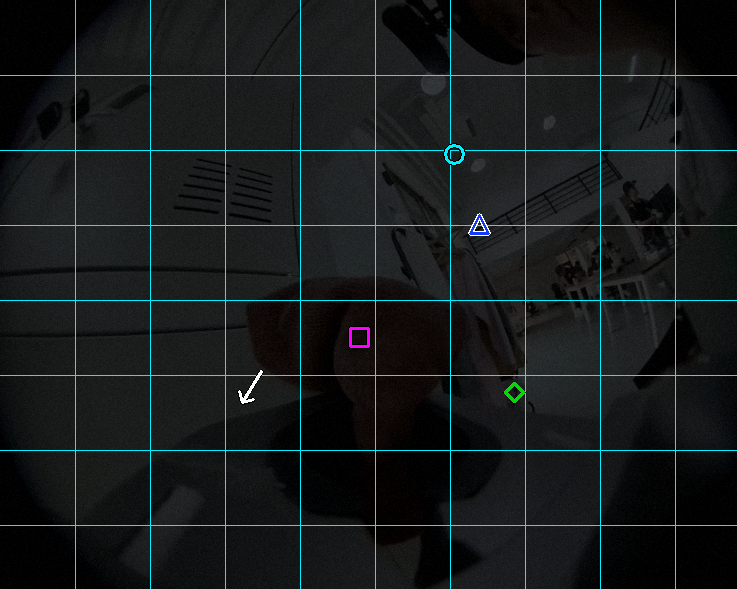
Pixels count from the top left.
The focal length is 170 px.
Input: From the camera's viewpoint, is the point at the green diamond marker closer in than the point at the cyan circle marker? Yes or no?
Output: yes
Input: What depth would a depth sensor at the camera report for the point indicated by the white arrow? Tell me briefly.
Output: It's roughly 0.063 metres from the lens.
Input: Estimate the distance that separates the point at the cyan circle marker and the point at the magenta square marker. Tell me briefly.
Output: roughly 5.496 metres
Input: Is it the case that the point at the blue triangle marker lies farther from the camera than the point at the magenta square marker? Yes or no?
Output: yes
